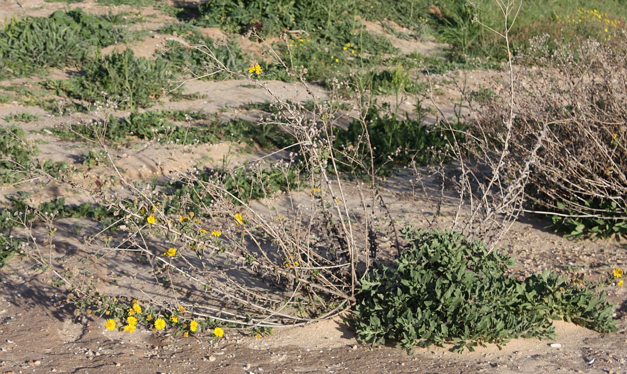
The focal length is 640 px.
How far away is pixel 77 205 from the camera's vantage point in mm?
5285

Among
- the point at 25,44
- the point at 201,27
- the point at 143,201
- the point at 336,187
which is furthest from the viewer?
the point at 201,27

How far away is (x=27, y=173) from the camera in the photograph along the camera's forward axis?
10.6ft

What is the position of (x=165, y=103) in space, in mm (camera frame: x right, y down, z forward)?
(-1815, -1017, 7793)

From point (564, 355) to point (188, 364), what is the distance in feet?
6.55

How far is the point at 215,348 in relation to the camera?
3.47 metres

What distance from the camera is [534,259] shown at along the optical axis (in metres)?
4.61

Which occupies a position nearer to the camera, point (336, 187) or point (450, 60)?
point (336, 187)

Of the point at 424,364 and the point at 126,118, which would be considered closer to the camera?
the point at 424,364

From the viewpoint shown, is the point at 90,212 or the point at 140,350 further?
the point at 90,212

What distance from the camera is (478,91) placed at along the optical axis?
242 inches

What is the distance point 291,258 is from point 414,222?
1833mm

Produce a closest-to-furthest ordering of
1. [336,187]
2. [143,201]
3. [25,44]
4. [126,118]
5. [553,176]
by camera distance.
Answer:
[143,201] → [553,176] → [336,187] → [126,118] → [25,44]

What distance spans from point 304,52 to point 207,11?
2.07m

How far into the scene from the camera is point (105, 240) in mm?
3629

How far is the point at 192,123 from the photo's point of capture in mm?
7133

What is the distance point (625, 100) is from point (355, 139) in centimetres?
275

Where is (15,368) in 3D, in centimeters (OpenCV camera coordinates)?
(-143, 87, 305)

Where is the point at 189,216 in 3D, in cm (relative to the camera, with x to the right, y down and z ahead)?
(-90, 22, 464)

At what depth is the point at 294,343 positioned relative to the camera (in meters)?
3.57

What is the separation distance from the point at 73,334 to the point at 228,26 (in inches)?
294

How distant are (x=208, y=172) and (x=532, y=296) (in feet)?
10.6

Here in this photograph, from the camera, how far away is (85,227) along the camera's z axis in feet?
16.0
